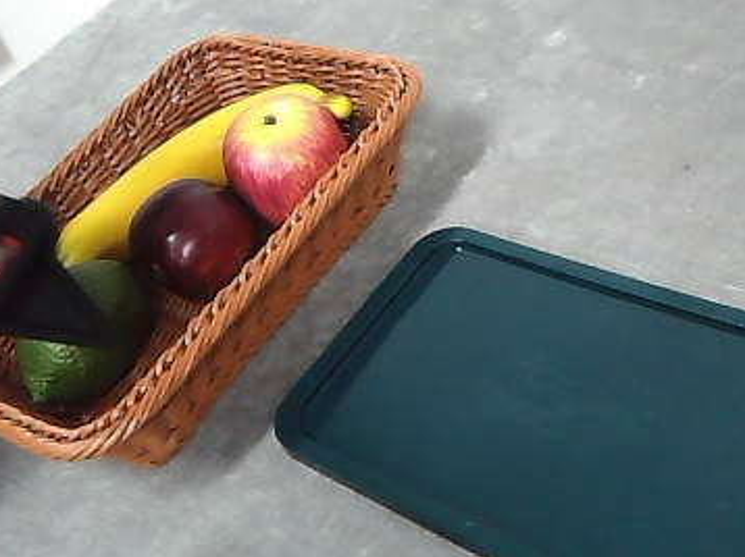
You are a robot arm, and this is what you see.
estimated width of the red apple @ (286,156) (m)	0.067
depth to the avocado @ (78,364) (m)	0.474
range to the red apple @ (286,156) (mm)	499
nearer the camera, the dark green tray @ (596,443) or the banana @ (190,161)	dark green tray
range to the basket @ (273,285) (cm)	48.4
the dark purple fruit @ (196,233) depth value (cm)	49.0
